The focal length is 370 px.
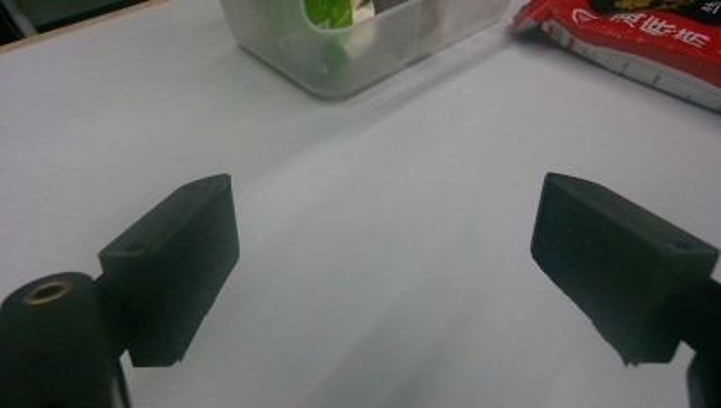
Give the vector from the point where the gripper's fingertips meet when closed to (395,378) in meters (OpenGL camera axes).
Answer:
(0.002, -0.056, -0.019)

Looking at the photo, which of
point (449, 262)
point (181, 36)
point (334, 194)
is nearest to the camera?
point (449, 262)

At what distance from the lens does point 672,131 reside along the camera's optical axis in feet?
0.76

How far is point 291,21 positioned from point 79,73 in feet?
0.59

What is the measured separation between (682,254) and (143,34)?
382mm

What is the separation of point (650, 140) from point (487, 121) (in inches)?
3.93

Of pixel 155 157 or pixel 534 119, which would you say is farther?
pixel 534 119

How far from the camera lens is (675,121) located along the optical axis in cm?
23.9

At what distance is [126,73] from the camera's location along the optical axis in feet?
0.89

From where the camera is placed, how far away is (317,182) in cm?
19.8

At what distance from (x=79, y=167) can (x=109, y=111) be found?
55mm

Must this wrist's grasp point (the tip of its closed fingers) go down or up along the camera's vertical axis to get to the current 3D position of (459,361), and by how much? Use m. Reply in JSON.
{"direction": "down", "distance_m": 0.052}

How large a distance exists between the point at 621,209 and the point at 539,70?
245 millimetres

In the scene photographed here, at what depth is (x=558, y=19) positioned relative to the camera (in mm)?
277

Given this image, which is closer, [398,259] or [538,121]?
[398,259]

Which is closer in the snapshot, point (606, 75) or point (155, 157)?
point (155, 157)

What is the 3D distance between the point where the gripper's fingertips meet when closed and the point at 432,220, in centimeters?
7.4

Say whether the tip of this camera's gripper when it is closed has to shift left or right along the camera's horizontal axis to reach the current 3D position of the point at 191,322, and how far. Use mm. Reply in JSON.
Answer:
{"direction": "left", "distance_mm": 46}

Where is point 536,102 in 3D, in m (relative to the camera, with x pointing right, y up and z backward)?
(0.122, 0.069, -0.251)

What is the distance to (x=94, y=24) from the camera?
1.075ft

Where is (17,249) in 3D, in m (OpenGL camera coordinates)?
(-0.156, -0.021, -0.168)

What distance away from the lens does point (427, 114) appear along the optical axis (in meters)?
0.24

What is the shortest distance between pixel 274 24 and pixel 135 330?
0.697 feet

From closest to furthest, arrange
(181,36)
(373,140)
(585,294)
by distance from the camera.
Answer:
(585,294), (373,140), (181,36)

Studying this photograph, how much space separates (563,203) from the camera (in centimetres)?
8.6

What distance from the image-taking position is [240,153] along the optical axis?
0.21 m

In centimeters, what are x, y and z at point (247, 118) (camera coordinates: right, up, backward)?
(-7.2, 5.5, -23.6)
